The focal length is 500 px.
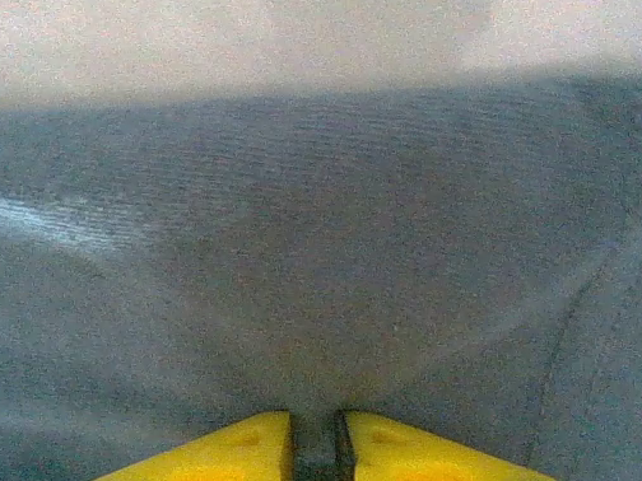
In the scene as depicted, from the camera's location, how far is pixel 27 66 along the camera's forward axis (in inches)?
2.45

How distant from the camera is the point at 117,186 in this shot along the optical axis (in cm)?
7.0

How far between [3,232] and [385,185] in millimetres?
58

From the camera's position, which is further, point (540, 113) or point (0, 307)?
point (0, 307)

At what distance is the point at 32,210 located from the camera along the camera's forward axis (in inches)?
2.85

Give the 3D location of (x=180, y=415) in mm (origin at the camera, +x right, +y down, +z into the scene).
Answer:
(-27, 33, 93)

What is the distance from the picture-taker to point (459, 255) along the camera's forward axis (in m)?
0.072

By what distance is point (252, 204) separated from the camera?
0.070 meters

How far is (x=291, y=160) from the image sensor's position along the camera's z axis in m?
0.066

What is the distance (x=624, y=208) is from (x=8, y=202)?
0.087m

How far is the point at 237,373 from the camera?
3.42 inches

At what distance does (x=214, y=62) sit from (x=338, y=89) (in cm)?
1.5

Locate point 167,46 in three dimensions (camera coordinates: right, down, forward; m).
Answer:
(-0.019, -0.023, 0.060)

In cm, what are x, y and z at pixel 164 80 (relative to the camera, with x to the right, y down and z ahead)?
(-1.9, -2.0, 6.2)

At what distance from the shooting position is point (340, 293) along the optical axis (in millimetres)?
77

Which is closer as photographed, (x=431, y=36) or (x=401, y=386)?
(x=431, y=36)

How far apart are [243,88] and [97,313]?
0.151 ft

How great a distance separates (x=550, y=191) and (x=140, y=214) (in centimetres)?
5.7

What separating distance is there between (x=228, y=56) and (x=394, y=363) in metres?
0.054

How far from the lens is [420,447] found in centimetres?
7.3

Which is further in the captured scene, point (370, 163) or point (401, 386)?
point (401, 386)
